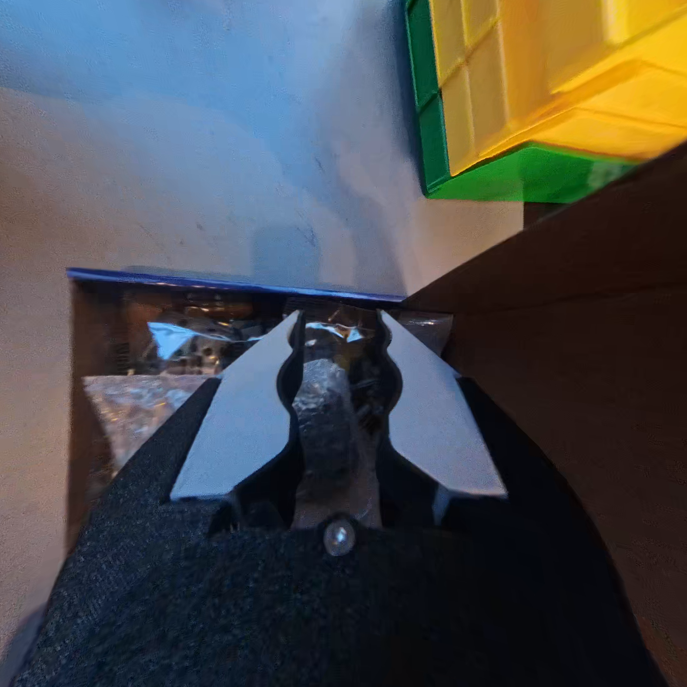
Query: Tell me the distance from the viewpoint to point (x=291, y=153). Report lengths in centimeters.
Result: I'd estimate 22.5 cm.
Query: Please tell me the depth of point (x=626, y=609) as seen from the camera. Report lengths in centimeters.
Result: Estimated at 4.7 cm.
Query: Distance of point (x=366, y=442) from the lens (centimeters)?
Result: I'd say 16.9 cm.
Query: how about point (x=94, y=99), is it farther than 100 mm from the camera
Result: yes
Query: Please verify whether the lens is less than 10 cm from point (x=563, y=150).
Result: no
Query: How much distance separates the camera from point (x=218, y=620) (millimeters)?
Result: That's 42 mm.
